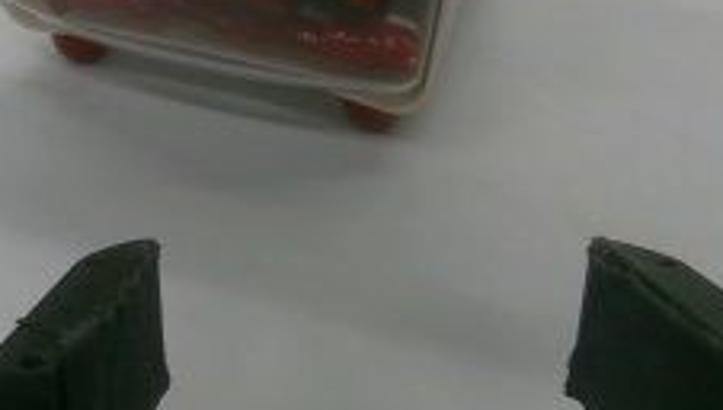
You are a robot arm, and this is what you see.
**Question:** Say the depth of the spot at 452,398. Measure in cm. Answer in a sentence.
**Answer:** The depth of the spot at 452,398 is 14.1 cm.

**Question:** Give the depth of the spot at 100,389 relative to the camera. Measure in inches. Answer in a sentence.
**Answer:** Seen from the camera, the spot at 100,389 lies at a depth of 2.8 in.

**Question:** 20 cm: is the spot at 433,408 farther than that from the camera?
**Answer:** No

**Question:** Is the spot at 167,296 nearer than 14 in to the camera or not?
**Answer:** Yes

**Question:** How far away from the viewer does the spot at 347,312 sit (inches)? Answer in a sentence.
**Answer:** From the viewpoint of this photo, the spot at 347,312 is 6.1 in away.

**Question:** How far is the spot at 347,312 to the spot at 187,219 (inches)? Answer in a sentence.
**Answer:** A straight line from the spot at 347,312 to the spot at 187,219 would be 1.9 in long.

